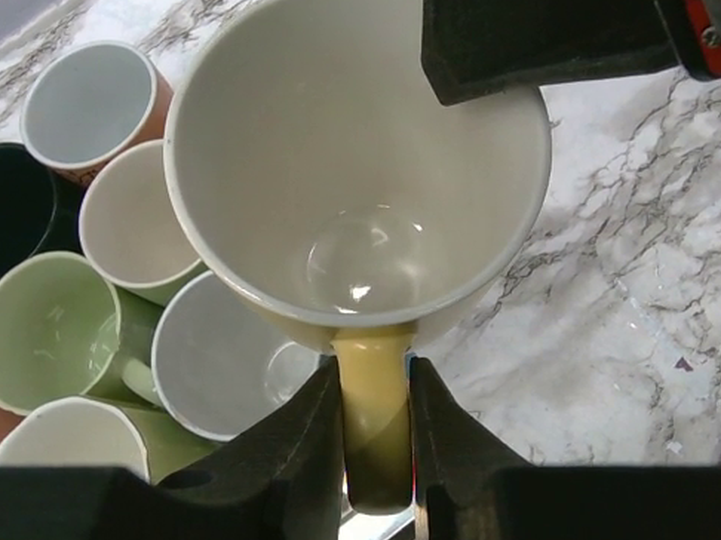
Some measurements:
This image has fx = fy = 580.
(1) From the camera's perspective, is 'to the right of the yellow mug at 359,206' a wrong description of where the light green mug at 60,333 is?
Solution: yes
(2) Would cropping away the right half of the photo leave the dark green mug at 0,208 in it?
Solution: yes
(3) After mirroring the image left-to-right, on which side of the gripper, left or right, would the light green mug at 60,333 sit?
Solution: right
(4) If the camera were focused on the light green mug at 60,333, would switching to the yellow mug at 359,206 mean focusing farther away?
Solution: no
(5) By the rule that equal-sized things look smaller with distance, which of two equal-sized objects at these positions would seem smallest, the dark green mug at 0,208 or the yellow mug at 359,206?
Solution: the dark green mug
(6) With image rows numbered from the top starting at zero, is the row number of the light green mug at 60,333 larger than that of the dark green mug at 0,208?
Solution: yes
